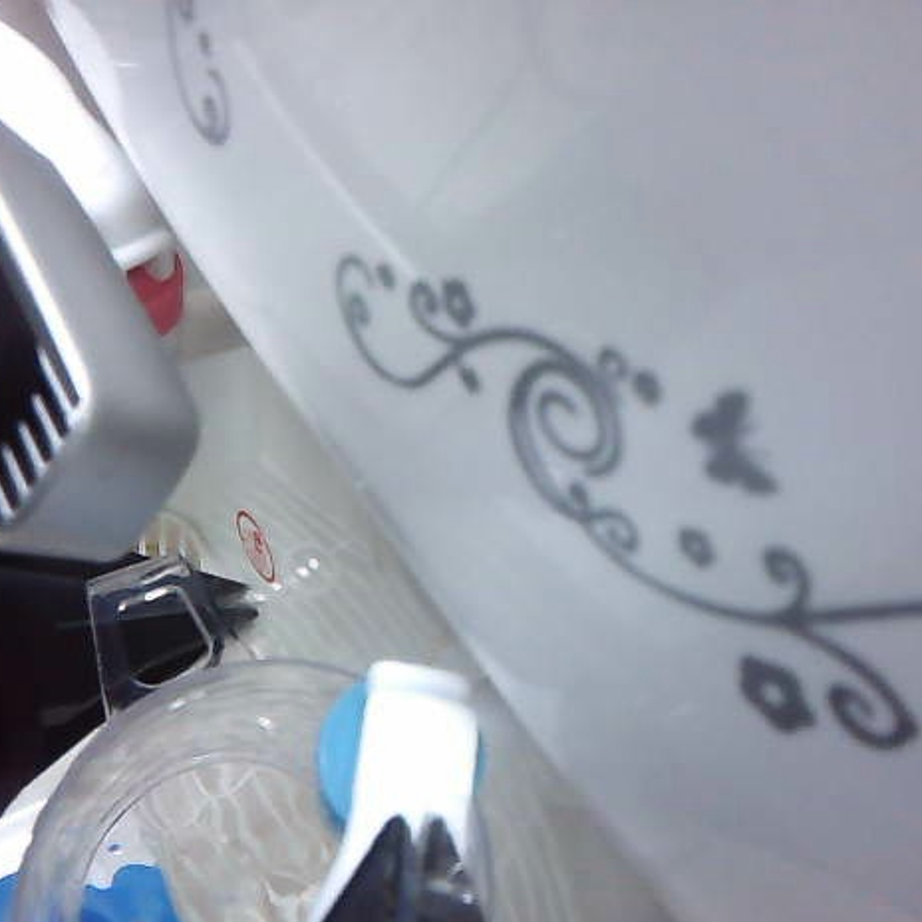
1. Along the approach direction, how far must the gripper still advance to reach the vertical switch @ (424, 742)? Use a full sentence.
The forward distance from the fingertips along the approach axis to the vertical switch @ (424, 742) is 1.8 centimeters.
